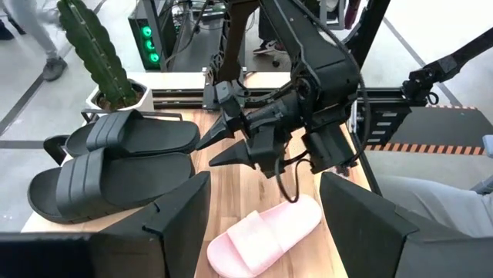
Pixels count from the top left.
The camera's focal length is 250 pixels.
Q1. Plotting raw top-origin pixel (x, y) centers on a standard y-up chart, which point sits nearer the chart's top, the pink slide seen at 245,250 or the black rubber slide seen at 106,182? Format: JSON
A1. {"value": "the pink slide"}

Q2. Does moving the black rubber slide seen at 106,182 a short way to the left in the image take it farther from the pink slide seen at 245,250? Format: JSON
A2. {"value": "yes"}

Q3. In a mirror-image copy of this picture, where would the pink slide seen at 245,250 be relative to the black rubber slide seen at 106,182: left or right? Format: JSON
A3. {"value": "left"}

